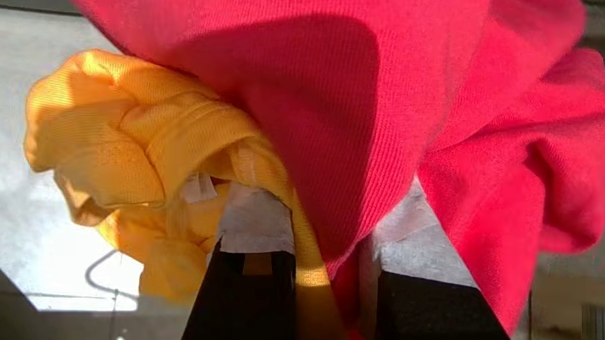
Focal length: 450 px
pixel (3,300) distance from lens (centimetres): 58
pixel (51,34) distance to camera (centimetres): 65
pixel (70,258) depth from viewpoint (centimetres): 62
